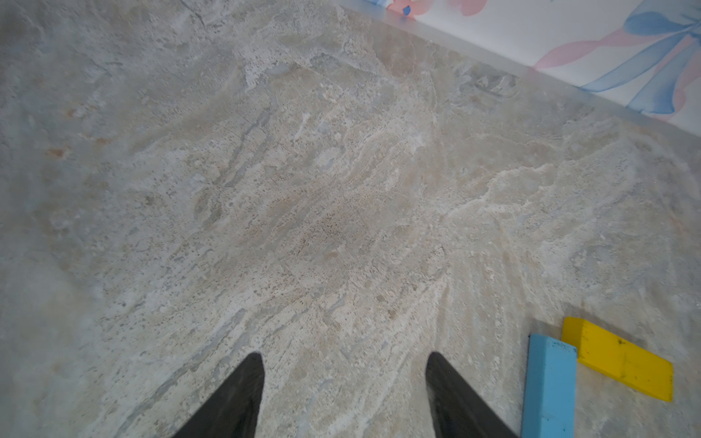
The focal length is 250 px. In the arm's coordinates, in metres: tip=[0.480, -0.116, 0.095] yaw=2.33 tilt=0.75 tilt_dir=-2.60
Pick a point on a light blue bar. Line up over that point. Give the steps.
Light blue bar: pixel (551, 373)
Where the gripper would land: (323, 331)
Error right in the picture ≈ 0.168 m
Error up in the picture ≈ -0.030 m
Picture right, in the arm's axes = (cos(yaw), sin(yaw)) = (cos(2.33), sin(2.33)) = (-0.688, 0.725)
Picture up, in the arm's axes = (-sin(yaw), cos(yaw)) = (-0.725, -0.688)
Move = error right × picture right + error up × picture up = 0.168 × (-0.688, 0.725) + (-0.030) × (-0.725, -0.688) = (-0.094, 0.142) m
Target = tip + move = (0.480, -0.116) + (-0.094, 0.142) = (0.386, 0.026) m
Distance to move = √((-0.094)² + 0.142²) = 0.170 m
Already lined up (within 0.02 m)? 0.170 ≥ 0.02, so no
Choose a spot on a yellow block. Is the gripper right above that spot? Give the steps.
Yellow block: pixel (607, 353)
Where the gripper would land: (323, 331)
Error right in the picture ≈ 0.224 m
Error up in the picture ≈ -0.020 m
Picture right, in the arm's axes = (cos(yaw), sin(yaw)) = (cos(2.33), sin(2.33)) = (-0.688, 0.725)
Picture up, in the arm's axes = (-sin(yaw), cos(yaw)) = (-0.725, -0.688)
Move = error right × picture right + error up × picture up = 0.224 × (-0.688, 0.725) + (-0.020) × (-0.725, -0.688) = (-0.140, 0.176) m
Target = tip + move = (0.480, -0.116) + (-0.140, 0.176) = (0.340, 0.060) m
Distance to move = √((-0.140)² + 0.176²) = 0.225 m
Lined up (within 0.02 m)? 0.225 ≥ 0.02, so no
